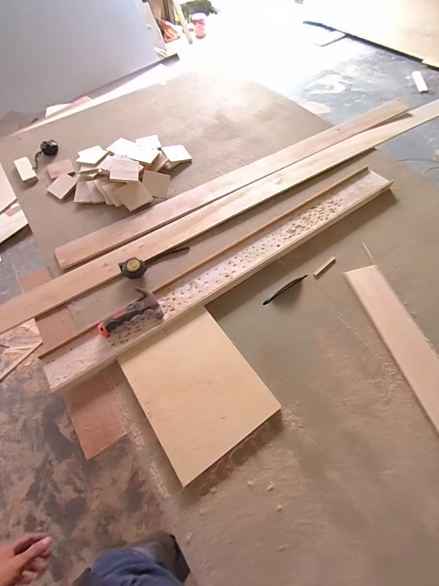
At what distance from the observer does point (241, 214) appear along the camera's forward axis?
89.8cm

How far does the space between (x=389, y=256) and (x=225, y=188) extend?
0.55m

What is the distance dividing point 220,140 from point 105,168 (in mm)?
468

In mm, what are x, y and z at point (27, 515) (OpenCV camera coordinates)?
(-780, 903, 1138)

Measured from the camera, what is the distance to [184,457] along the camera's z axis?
0.56m

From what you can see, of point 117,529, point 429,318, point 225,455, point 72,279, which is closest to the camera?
point 225,455

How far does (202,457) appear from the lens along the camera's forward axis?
22.12 inches

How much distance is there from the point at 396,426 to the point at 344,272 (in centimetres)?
38.0

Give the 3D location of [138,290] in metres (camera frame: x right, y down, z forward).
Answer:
(-0.212, -0.006, 0.735)

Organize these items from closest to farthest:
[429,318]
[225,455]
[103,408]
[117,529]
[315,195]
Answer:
[225,455] < [103,408] < [429,318] < [315,195] < [117,529]

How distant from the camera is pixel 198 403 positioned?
2.010ft

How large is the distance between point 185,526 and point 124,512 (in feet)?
2.75

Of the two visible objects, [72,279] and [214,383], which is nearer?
[214,383]

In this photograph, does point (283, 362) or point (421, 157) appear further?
point (421, 157)

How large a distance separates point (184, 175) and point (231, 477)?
91.8 centimetres

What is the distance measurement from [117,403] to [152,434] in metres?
0.11

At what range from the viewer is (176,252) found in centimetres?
84.8

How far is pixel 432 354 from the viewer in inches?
25.26

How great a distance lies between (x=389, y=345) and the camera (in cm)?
66.5

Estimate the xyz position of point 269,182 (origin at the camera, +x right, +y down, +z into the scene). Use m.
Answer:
(0.173, -0.380, 0.959)

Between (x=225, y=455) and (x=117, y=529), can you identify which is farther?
(x=117, y=529)

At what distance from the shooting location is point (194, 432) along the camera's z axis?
585mm

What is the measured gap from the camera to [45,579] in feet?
3.36
